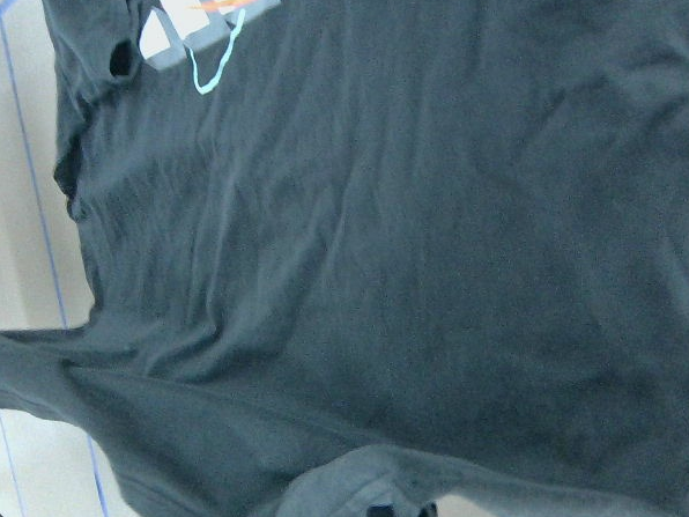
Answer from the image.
How far does the camera sit from the surface at (x=650, y=109)?
Options: 0.33 meters | 0.20 meters | 0.53 meters
0.20 meters
The surface at (x=442, y=47) and the surface at (x=661, y=28): which of them is farther from the lens?
Options: the surface at (x=442, y=47) | the surface at (x=661, y=28)
the surface at (x=442, y=47)
Tell me if the surface at (x=538, y=331) is beyond 0.2 meters from the camera.
Options: No | Yes
Yes
What's the depth of the surface at (x=287, y=63) in this frame?
Options: 0.54 meters | 0.32 meters | 0.19 meters
0.32 meters
What's the camera depth reading for the surface at (x=228, y=267)?
Options: 0.13 meters | 0.39 meters | 0.23 meters | 0.67 meters
0.39 meters
